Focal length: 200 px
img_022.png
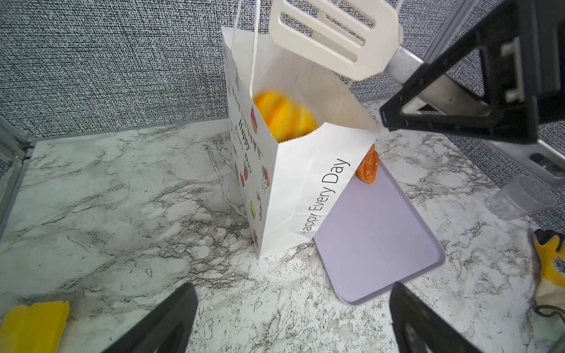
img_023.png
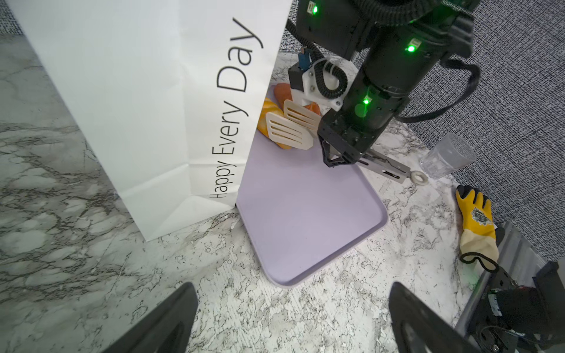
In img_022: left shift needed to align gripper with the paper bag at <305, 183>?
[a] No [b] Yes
[a] No
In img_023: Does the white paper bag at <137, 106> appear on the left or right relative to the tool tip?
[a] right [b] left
[b] left
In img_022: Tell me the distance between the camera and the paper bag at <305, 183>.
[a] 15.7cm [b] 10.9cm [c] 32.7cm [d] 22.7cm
[d] 22.7cm
